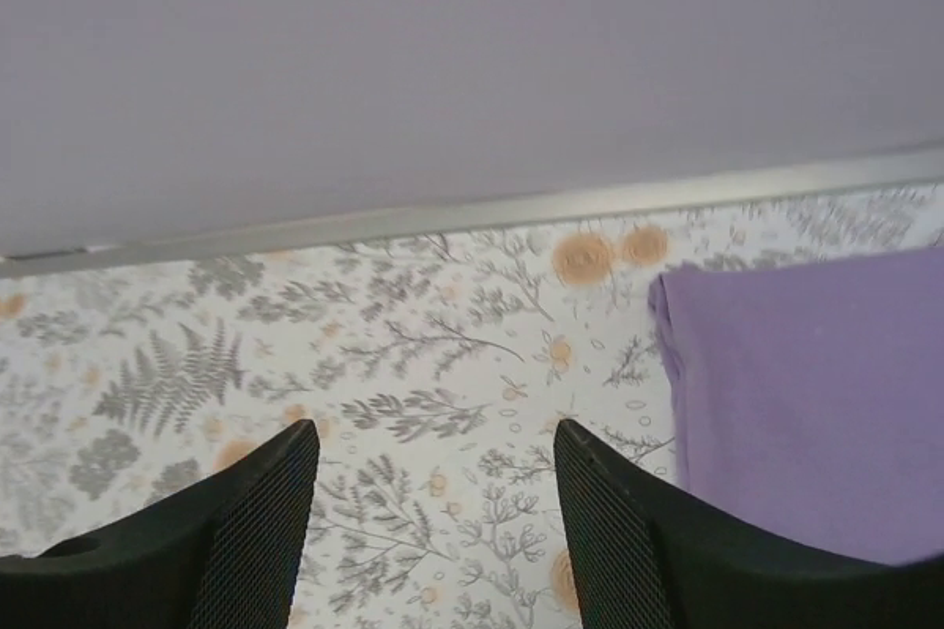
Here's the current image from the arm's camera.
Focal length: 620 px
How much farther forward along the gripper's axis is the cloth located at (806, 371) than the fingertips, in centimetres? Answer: 13.0
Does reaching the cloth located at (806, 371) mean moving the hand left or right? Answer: right
